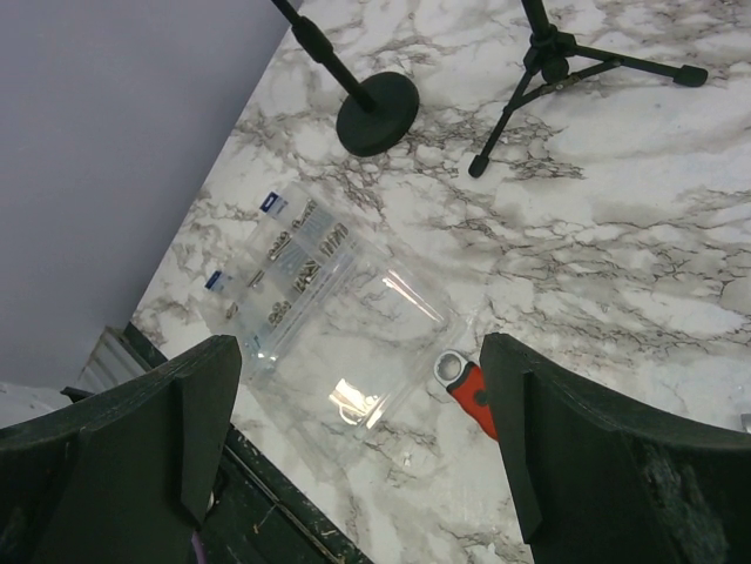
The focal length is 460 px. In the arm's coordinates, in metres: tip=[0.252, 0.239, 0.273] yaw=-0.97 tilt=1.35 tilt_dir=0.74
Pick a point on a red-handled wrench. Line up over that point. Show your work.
Red-handled wrench: at (454, 370)
Going straight down, the gripper lands at: (548, 430)
Gap right in the picture ~ -0.069 m
Gap up in the picture ~ 0.055 m
Picture right, in the arm's axes = (cos(yaw), sin(yaw)) = (cos(-0.97), sin(-0.97)) = (0.565, -0.825)
Picture up, in the arm's axes = (-sin(yaw), cos(yaw)) = (0.825, 0.565)
Move = gap right * picture right + gap up * picture up = -0.069 * (0.565, -0.825) + 0.055 * (0.825, 0.565) = (0.006, 0.088) m
Goal = tip + move = (0.252, 0.239) + (0.006, 0.088) = (0.258, 0.327) m
Distance to move = sqrt(0.006**2 + 0.088**2) = 0.088 m
Lined up to begin with (within 0.02 m)? 0.088 >= 0.02, so no
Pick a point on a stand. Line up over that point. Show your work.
Stand: at (552, 46)
Going straight down, the gripper lands at: (548, 430)
Gap right in the picture ~ 0.068 m
Gap up in the picture ~ 0.290 m
Picture right, in the arm's axes = (cos(yaw), sin(yaw)) = (cos(-0.97), sin(-0.97)) = (0.565, -0.825)
Picture up, in the arm's axes = (-sin(yaw), cos(yaw)) = (0.825, 0.565)
Move = gap right * picture right + gap up * picture up = 0.068 * (0.565, -0.825) + 0.290 * (0.825, 0.565) = (0.278, 0.108) m
Goal = tip + move = (0.252, 0.239) + (0.278, 0.108) = (0.530, 0.347) m
Distance to move = sqrt(0.278**2 + 0.108**2) = 0.298 m
Lined up to begin with (within 0.02 m)? 0.298 >= 0.02, so no
